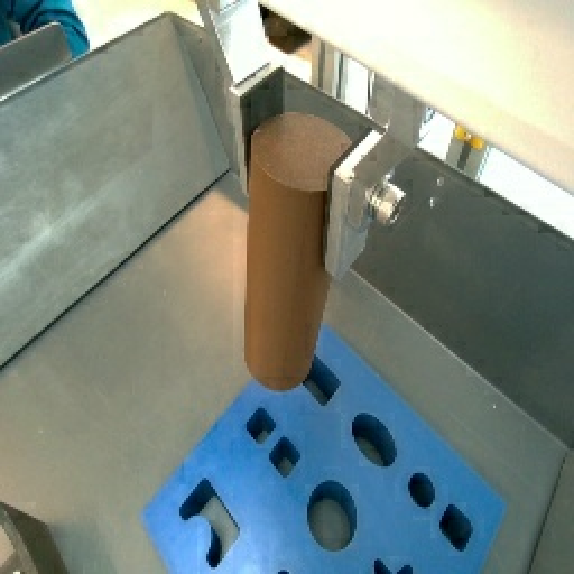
* **pixel [373, 19] range from camera:** 3.0 in.
* **depth reading for pixel [171, 81]:** 22.2 in.
* **distance camera to the peg near [290, 261]:** 5.2 in.
* **closer: pixel [532, 265] or pixel [196, 43]:** Pixel [532, 265].
* **farther target (pixel [469, 454], pixel [144, 346]):** Pixel [144, 346].
* **pixel [534, 429] z distance from camera:** 15.1 in.
